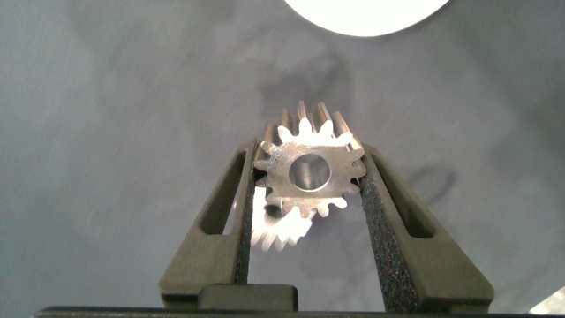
**Question:** Could you estimate how far the surface at x=443, y=56 is from the camera? In m, please. Just the number.
**Answer:** 0.187

**Question:** Could you figure out which of the surface at x=259, y=25 and the surface at x=96, y=251 is farther away?
**Answer:** surface at x=96, y=251

**Question:** distance from camera to the surface at x=70, y=217? In m, please. Just the number.
**Answer:** 0.218

**Question:** How far are the surface at x=358, y=127 and the surface at x=96, y=251 from each other? In m, please. Just the number.
**Answer:** 0.223

**Question:** Estimate depth: the surface at x=56, y=22. In m, please. Just the number.
**Answer:** 0.186

**Question:** What depth does the camera see the surface at x=161, y=71 at? In m, please. Just the number.
**Answer:** 0.192

